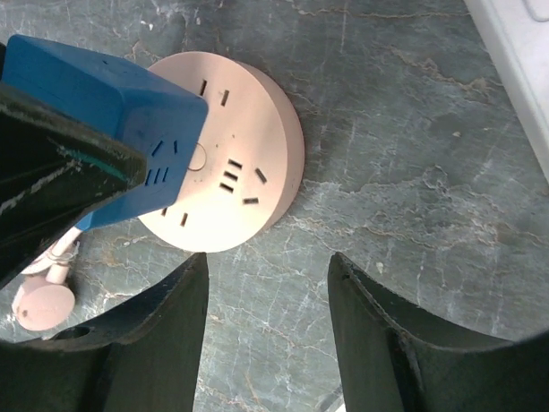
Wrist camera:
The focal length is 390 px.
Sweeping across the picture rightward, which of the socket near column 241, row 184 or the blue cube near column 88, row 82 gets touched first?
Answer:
the blue cube
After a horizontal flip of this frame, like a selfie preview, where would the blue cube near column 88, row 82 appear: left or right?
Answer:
right
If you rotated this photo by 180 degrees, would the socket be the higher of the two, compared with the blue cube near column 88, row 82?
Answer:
yes
